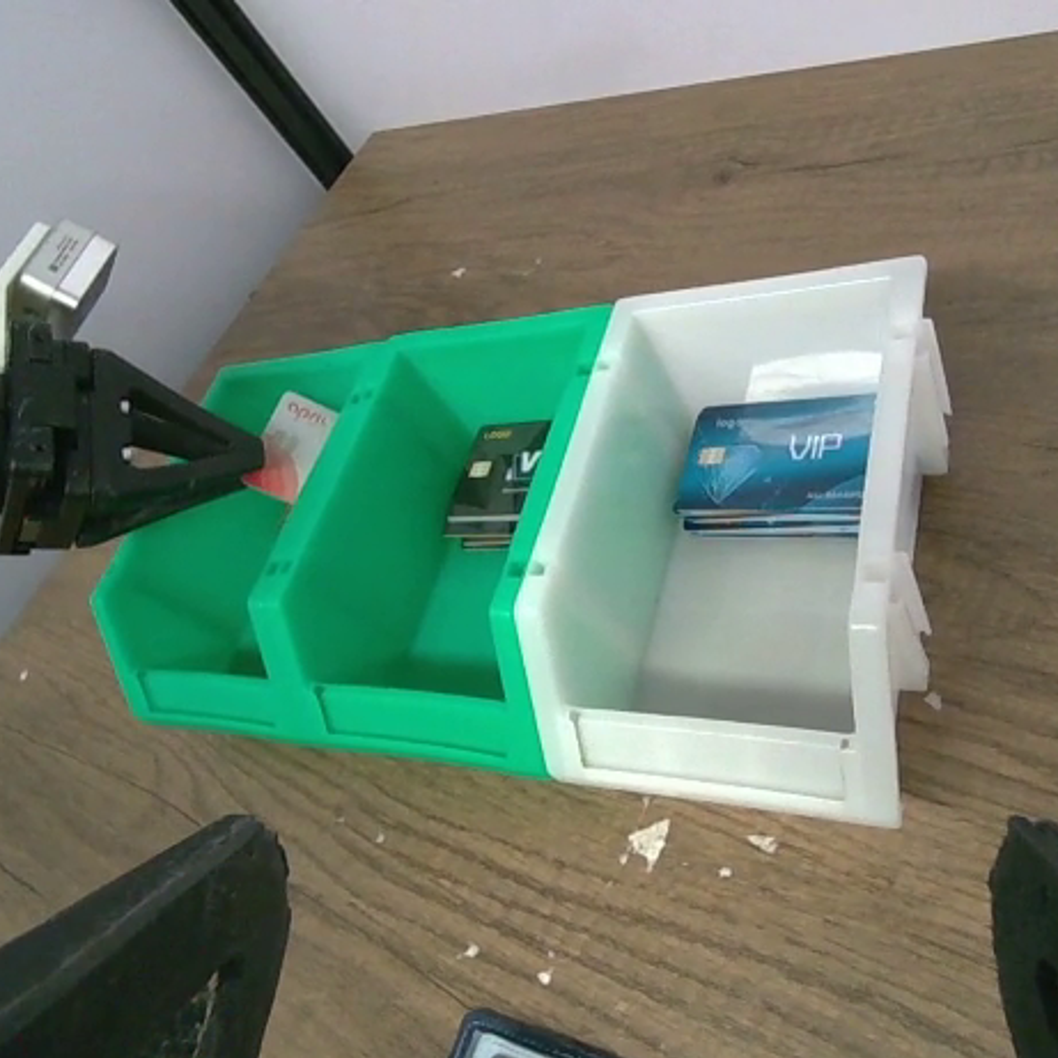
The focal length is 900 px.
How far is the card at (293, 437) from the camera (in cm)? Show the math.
True size ≈ 5.1 cm
Opposite edges: (267, 492), (312, 401)
Size in the image = √((312 - 267)² + (492 - 401)²) = 102 px
Distance = focal length · true size / size in the image = 900 · 5.1 / 102 = 45.0 cm
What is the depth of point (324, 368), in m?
0.433
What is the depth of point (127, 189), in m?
0.666
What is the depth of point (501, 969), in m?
0.319
